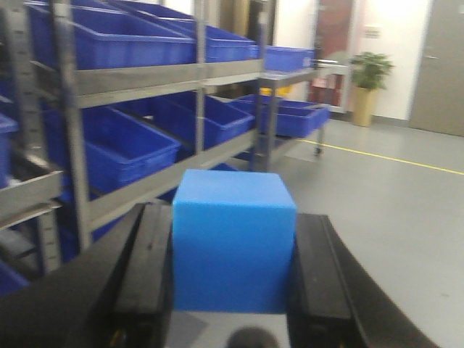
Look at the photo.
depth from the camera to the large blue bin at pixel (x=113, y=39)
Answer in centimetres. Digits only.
112.7
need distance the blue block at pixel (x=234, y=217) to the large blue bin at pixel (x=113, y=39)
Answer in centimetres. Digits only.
115.4
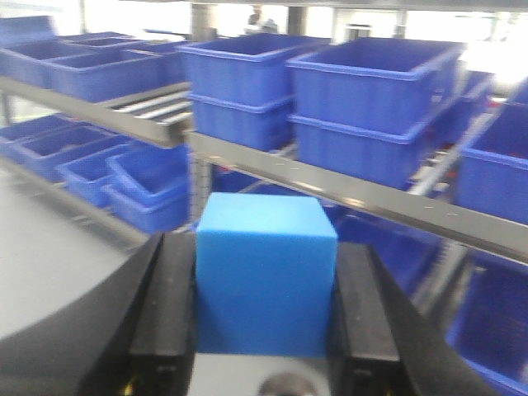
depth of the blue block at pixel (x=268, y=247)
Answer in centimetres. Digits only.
9.8
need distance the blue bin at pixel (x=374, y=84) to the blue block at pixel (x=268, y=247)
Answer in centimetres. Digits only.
99.2
